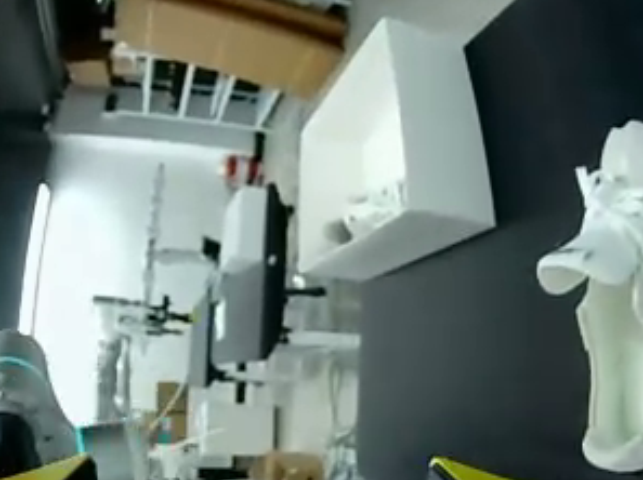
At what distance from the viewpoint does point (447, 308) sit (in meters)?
0.650

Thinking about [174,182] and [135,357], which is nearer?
[135,357]

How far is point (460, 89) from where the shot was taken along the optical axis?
619 mm

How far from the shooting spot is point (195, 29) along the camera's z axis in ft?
10.215

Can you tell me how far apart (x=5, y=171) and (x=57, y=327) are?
1870 mm

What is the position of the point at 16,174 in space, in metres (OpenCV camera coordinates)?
(-3.282, -0.838, 4.186)

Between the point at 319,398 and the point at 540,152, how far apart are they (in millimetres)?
2742

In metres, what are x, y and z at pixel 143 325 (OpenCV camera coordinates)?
(-0.671, 0.316, 1.620)

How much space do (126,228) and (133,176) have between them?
23.48 inches

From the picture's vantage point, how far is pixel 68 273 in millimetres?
4174

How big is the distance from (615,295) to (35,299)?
4.859 meters

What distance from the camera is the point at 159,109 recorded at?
4.777 metres

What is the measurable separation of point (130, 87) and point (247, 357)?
415.9 cm

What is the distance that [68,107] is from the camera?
4538 millimetres

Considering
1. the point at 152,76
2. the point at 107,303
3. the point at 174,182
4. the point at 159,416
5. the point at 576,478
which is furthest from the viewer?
the point at 174,182

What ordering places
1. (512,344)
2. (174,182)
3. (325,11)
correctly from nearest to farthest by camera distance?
(512,344) → (325,11) → (174,182)

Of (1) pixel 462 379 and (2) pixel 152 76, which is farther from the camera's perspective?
(2) pixel 152 76

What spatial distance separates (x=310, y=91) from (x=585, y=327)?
367.2 centimetres

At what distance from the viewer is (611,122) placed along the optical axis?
1.324 feet

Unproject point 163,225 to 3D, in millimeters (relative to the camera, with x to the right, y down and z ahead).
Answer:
(-1631, -170, 4570)

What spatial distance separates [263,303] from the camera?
66.26 inches

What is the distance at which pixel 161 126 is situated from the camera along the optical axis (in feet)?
15.859

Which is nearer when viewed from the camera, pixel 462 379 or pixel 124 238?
pixel 462 379
